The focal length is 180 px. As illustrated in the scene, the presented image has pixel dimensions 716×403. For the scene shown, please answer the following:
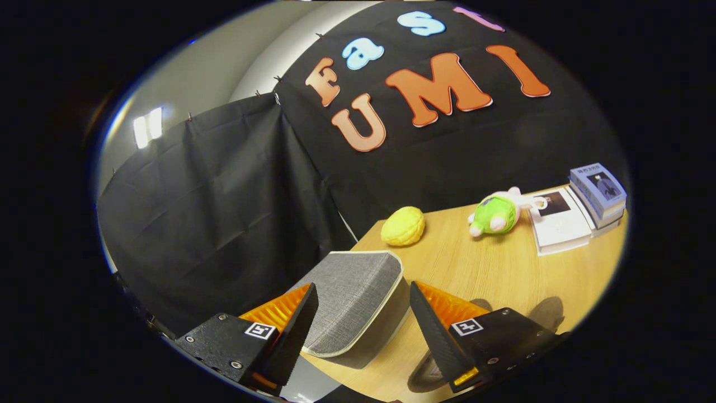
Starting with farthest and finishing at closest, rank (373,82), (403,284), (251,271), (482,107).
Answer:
(251,271), (373,82), (482,107), (403,284)

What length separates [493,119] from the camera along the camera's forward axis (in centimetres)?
47.0

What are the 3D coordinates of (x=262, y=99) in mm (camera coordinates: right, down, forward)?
(-843, -1048, 1097)

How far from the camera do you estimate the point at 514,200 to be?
348mm

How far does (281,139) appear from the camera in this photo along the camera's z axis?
109.4 cm

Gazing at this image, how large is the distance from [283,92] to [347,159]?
0.911m

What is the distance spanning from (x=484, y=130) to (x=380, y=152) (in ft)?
1.693

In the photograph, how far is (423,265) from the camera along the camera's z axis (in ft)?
1.576

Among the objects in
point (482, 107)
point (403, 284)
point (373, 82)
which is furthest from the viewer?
point (373, 82)

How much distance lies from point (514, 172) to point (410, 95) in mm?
552

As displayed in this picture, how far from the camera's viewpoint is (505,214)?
342 mm

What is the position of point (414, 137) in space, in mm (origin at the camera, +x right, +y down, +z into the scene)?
(224, -355, 724)

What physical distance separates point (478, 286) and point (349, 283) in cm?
27.9

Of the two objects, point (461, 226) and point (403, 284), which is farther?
point (461, 226)

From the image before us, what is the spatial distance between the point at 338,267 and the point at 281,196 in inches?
31.68

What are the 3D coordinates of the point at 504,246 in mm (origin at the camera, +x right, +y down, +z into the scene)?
(365, 111, 360)

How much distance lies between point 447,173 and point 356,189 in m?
0.553

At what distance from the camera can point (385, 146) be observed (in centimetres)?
84.3

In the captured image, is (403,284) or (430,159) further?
(430,159)

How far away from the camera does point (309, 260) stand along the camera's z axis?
1026 mm

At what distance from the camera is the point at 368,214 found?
1.139 meters

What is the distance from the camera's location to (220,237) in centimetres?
76.2

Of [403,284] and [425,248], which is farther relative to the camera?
[425,248]
